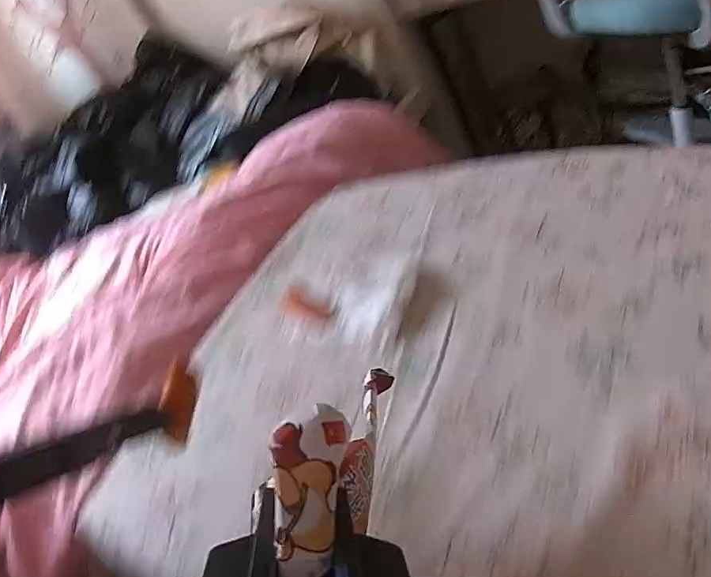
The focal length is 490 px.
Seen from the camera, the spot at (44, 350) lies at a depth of 56.4cm.
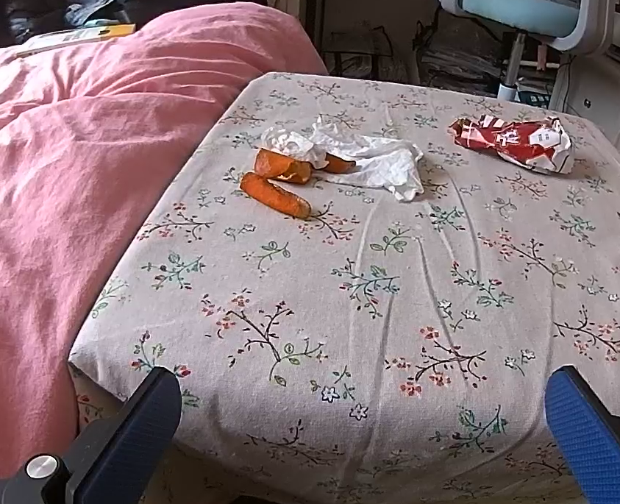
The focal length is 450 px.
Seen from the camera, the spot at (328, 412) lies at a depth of 22.5cm.
